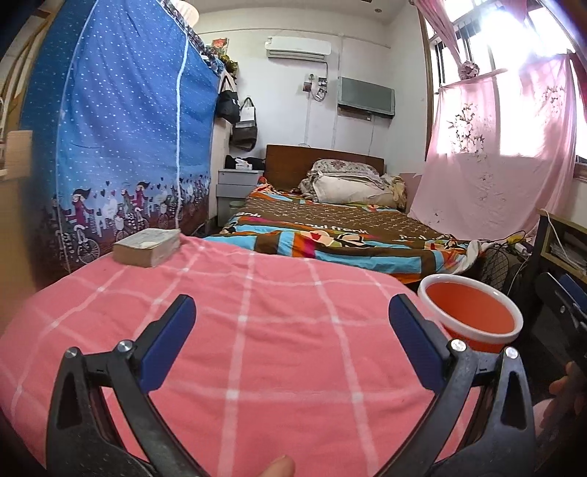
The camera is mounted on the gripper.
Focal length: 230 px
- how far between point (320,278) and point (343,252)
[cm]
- Approx. 38.7 cm
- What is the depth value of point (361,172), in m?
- Approx. 2.108 m
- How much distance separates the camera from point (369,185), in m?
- Approx. 2.073 m
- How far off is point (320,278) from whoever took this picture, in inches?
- Approx. 14.1 in
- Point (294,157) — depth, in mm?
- Approx. 2465 mm
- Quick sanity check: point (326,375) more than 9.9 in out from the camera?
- No
